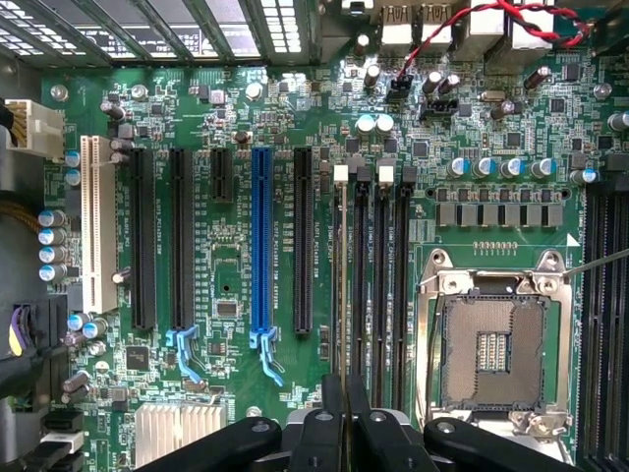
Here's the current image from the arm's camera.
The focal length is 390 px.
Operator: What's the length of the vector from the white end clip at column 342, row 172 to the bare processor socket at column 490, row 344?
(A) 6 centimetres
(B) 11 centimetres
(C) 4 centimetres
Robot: B
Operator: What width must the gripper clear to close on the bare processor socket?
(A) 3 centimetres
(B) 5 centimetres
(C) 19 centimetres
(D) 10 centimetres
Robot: B
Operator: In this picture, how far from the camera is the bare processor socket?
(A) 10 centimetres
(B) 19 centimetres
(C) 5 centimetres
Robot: B
